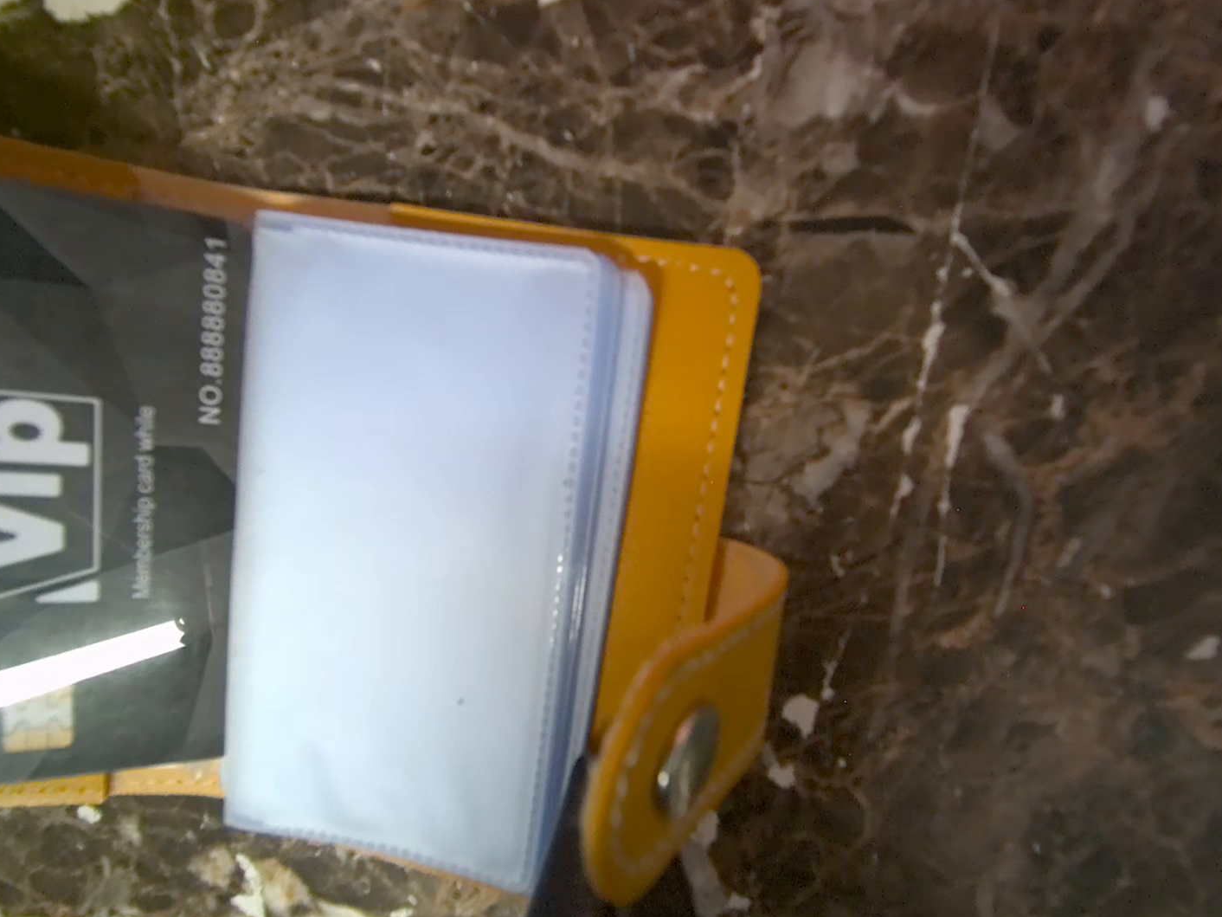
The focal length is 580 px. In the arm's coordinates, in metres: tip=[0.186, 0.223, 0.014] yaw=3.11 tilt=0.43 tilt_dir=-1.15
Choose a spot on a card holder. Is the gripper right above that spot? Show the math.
Card holder: at (447, 358)
Where the gripper would land: (607, 759)
Offset right in the picture ≈ -0.021 m
Offset up in the picture ≈ 0.063 m
Picture right, in the arm's axes = (cos(yaw), sin(yaw)) = (cos(3.11), sin(3.11)) = (-1.000, 0.032)
Picture up, in the arm's axes = (-sin(yaw), cos(yaw)) = (-0.032, -1.000)
Move = offset right × picture right + offset up × picture up = -0.021 × (-1.000, 0.032) + 0.063 × (-0.032, -1.000) = (0.019, -0.064) m
New position = tip + move = (0.186, 0.223) + (0.019, -0.064) = (0.205, 0.159) m
Length of the move = √(0.019² + (-0.064)²) = 0.067 m
Lined up (within 0.02 m)? 0.067 ≥ 0.02, so no
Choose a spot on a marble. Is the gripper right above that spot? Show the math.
Marble: at (1058, 145)
Where the gripper would land: (607, 759)
Offset right in the picture ≈ 0.063 m
Offset up in the picture ≈ 0.090 m
Picture right, in the arm's axes = (cos(yaw), sin(yaw)) = (cos(3.11), sin(3.11)) = (-1.000, 0.032)
Picture up, in the arm's axes = (-sin(yaw), cos(yaw)) = (-0.032, -1.000)
Move = offset right × picture right + offset up × picture up = 0.063 × (-1.000, 0.032) + 0.090 × (-0.032, -1.000) = (-0.066, -0.088) m
New position = tip + move = (0.186, 0.223) + (-0.066, -0.088) = (0.120, 0.135) m
Length of the move = √((-0.066)² + (-0.088)²) = 0.110 m
Lined up (within 0.02 m)? 0.110 ≥ 0.02, so no
